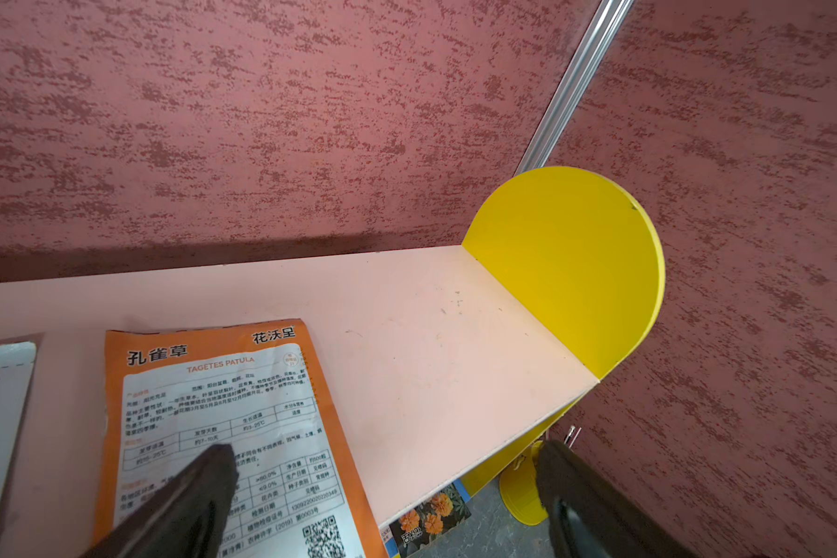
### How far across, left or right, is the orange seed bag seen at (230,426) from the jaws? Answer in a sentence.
Seen from the wrist camera, the orange seed bag seen at (230,426) is offset from the fingertips by 7.9 centimeters to the left.

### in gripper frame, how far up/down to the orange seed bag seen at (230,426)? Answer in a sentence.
The up/down move of the end effector in its own frame that lines it up with the orange seed bag seen at (230,426) is 4.9 centimeters down.

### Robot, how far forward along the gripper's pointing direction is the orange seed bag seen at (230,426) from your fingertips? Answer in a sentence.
Ignoring sideways offset, the orange seed bag seen at (230,426) is ahead of the fingertips along the approach axis by 5.1 centimeters.

